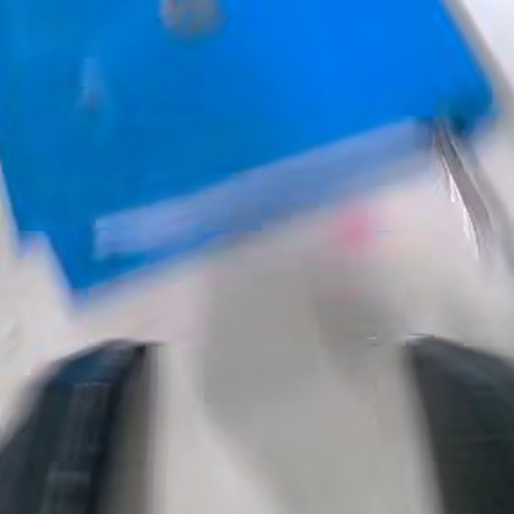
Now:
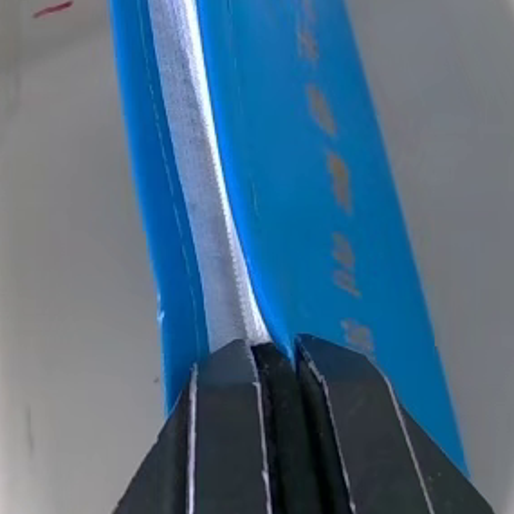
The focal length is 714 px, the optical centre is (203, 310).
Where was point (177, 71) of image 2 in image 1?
out of view
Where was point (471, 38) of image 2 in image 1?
out of view
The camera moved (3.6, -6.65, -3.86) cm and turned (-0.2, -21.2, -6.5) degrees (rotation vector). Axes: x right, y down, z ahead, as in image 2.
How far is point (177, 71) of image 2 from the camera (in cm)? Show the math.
Same point in image 1: out of view, so can't triangulate
Estimated depth ≈ 11.6 cm
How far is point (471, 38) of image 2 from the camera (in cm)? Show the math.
Same point in image 1: out of view, so can't triangulate
Estimated depth ≈ 18.0 cm
